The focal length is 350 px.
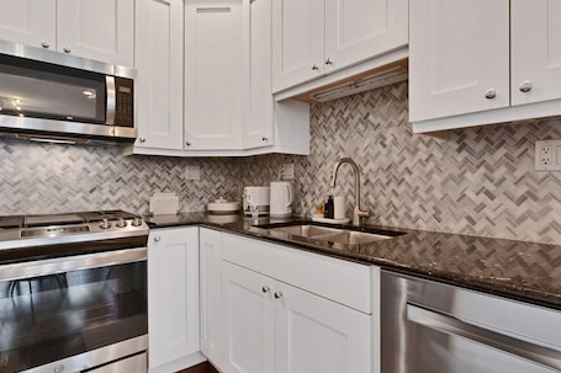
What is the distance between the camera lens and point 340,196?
6.78 ft

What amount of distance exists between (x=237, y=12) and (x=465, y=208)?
1.95m

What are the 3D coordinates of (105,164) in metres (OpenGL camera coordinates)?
(-1.18, 0.16, -2.46)

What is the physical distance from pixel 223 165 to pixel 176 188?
1.42 ft

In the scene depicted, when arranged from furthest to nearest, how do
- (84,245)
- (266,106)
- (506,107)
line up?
(266,106) → (84,245) → (506,107)

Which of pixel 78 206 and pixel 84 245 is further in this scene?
pixel 78 206

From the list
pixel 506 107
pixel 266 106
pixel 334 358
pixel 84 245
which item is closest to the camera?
pixel 506 107

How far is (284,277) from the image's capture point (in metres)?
1.48

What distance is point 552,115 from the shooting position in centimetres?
95

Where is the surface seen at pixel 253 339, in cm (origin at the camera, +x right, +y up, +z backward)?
(-12, -73, -171)

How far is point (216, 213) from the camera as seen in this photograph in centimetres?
271

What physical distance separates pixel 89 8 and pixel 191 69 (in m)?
0.66

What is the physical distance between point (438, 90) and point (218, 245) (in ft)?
4.56

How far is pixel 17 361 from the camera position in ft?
5.53

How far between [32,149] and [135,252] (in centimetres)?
96

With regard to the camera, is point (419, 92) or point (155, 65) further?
point (155, 65)

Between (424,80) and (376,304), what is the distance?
0.82 m

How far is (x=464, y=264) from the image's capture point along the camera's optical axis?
0.98m

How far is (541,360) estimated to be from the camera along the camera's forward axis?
73cm

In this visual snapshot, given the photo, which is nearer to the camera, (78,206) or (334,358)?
(334,358)

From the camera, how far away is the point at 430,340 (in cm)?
95

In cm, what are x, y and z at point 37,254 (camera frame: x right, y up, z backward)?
(-109, -30, -168)

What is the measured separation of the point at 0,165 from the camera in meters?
2.15
